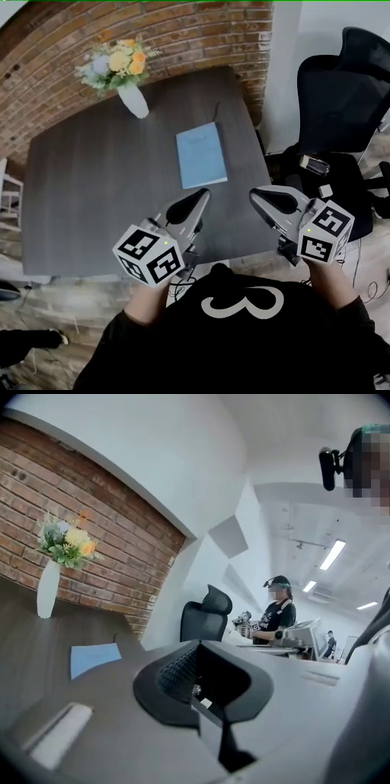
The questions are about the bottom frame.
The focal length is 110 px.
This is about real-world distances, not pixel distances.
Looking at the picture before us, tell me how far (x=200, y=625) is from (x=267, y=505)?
2.349m

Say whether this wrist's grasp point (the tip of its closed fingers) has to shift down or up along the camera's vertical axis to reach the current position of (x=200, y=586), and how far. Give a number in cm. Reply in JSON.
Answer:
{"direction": "up", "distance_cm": 7.1}

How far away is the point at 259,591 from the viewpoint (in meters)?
2.443

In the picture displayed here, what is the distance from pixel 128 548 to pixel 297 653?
0.785 metres

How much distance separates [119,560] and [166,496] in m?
0.435

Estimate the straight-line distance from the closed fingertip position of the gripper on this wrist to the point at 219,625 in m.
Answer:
0.798

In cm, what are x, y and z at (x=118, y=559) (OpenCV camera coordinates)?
(-42.7, -16.2, 56.5)

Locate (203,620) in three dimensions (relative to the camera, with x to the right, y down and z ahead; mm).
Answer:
(55, 198, 718)

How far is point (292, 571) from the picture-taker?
3128mm

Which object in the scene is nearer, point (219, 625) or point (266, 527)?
point (219, 625)

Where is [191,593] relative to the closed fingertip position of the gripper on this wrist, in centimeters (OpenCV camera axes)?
(-3.5, -2.3, 67.6)

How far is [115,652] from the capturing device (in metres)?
0.333

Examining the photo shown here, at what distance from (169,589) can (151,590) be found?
131mm

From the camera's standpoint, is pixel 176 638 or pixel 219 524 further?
pixel 176 638

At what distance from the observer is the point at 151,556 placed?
0.702 m

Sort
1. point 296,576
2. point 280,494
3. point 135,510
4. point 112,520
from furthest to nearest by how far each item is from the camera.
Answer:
point 296,576 → point 280,494 → point 135,510 → point 112,520

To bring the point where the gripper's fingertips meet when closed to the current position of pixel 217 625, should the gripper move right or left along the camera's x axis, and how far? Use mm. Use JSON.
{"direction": "right", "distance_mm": 164}

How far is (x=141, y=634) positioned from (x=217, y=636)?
0.584 metres

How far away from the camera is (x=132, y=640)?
46.4 centimetres

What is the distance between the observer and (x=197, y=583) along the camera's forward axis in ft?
2.642

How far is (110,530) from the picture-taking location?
0.487 m

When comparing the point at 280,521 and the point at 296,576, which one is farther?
the point at 296,576

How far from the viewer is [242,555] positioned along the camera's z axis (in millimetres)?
1267

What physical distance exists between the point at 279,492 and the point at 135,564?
51.13 inches

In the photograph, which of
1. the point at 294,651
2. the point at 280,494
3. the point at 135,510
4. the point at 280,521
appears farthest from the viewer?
the point at 280,521

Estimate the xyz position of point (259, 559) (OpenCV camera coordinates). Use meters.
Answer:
(1.183, -0.549, 1.879)

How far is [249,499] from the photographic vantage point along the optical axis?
72.1cm
